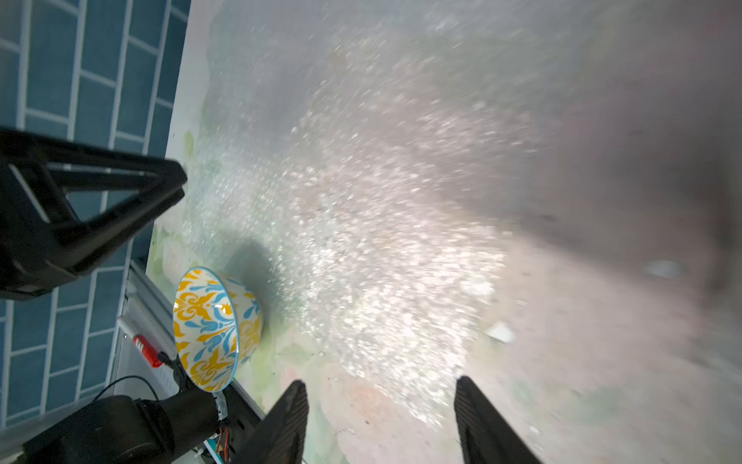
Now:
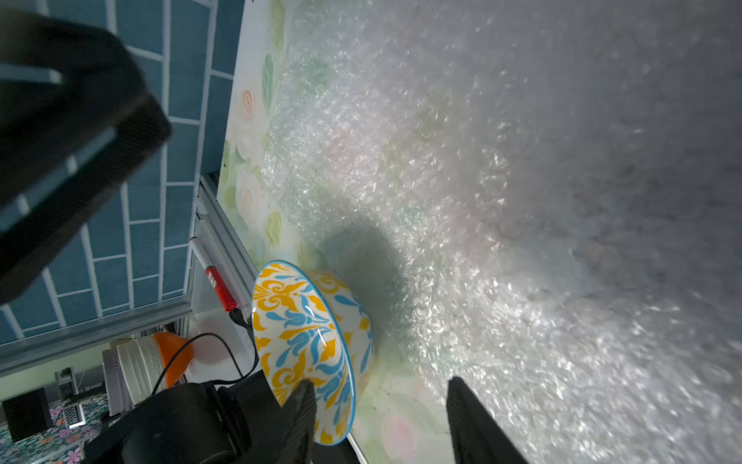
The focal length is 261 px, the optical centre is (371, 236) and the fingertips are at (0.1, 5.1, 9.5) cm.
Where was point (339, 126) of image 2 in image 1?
[228, 191]
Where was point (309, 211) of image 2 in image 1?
[215, 246]
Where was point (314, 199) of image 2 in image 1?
[217, 238]
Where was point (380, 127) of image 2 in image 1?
[247, 185]
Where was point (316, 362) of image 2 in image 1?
[227, 353]
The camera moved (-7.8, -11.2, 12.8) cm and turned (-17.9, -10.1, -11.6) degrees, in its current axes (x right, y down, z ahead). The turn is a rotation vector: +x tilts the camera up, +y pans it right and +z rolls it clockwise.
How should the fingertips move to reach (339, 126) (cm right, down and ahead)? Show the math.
Match in image 1: (228, 191)
Lens distortion: small
With the camera's turn undone = (228, 191) rotated by (17.9, 10.1, 11.6) degrees = (290, 81)
Shift in x = 290 - 339 = -49 px
Pixels from centre = 290 - 371 = -81 px
Depth = (focal length × move right - pixels from centre × move ahead) / shift = (261 × (-7.8) - (-81) × 12.8) / (-49) = (-2035.8 - (-1036.8)) / (-49) = -999 / (-49) = 20.4 cm
Right of the camera ≈ -2.5 cm
Down from the camera ≈ -8.1 cm
From the fingertips = (right, down, depth) - fingertips = (-2.5, -8.1, 20.4) - (0.1, 5.1, 9.5) = (-2.6, -13.2, 10.9) cm
If I closed now, would that point be between the fingertips? no
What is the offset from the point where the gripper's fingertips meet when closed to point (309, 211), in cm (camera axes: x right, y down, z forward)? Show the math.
Match in image 1: (215, 246)
Lens distortion: small
With the camera's turn undone = (215, 246) rotated by (17.9, 10.1, 11.6) degrees = (275, 139)
Shift in y = 139 - 211 = -72 px
Pixels from centre = 139 - 236 = -97 px
Depth = (focal length × move down - pixels from centre × move ahead) / shift = (261 × (-11.2) - (-97) × 12.8) / (-72) = (-2923.2 - (-1241.6)) / (-72) = -1681.6 / (-72) = 23.4 cm
Right of the camera = (x - centre x) × depth / focal length = (309 - 371) × 23.4 / 261 = -5.6 cm
Down from the camera = (y - centre y) × depth / focal length = (211 - 236) × 23.4 / 261 = -2.2 cm
From the fingertips = (right, down, depth) - fingertips = (-5.6, -2.2, 23.4) - (0.1, 5.1, 9.5) = (-5.7, -7.3, 13.9) cm
If I closed now, would that point be between the fingertips? no
